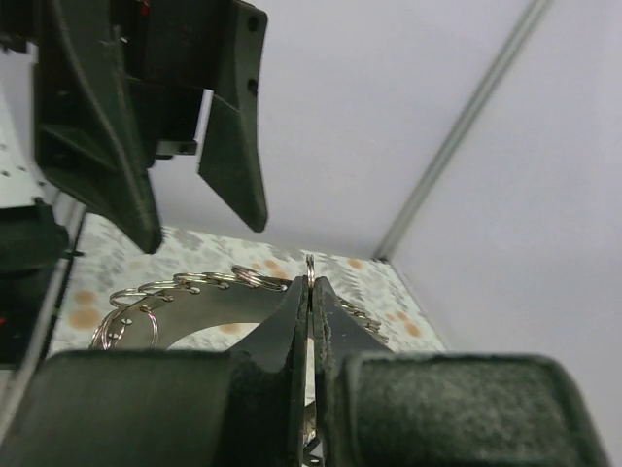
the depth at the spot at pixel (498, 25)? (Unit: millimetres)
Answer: 769 millimeters
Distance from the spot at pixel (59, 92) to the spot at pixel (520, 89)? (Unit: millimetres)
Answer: 841 millimeters
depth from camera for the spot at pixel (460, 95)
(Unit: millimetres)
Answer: 841 millimeters
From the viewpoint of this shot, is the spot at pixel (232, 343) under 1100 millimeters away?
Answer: yes
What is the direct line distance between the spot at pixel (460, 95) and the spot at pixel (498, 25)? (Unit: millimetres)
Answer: 147 millimeters
